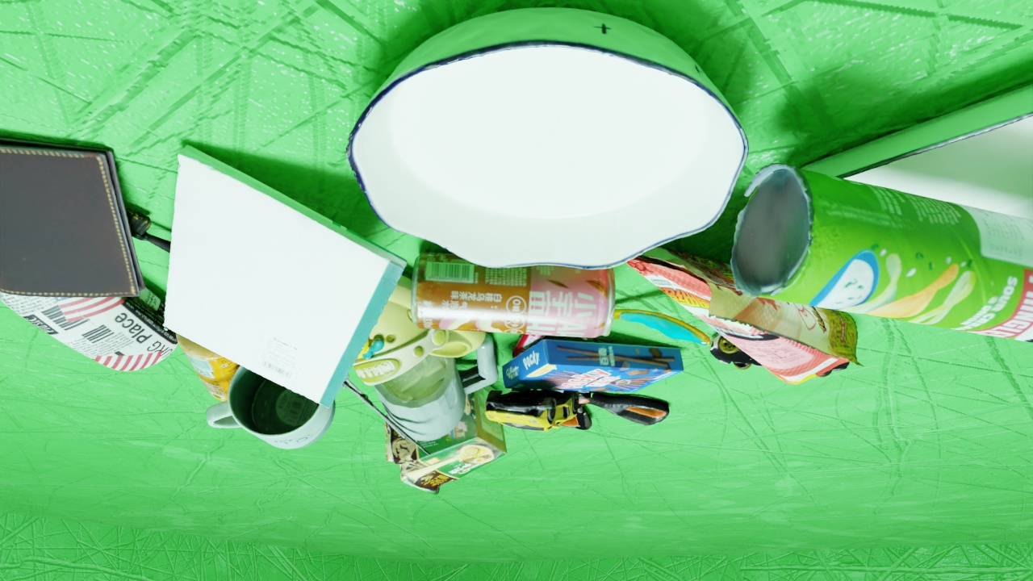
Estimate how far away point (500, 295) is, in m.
0.53
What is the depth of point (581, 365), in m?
0.70
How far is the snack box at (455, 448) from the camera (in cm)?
83.3
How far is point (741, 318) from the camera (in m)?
0.50
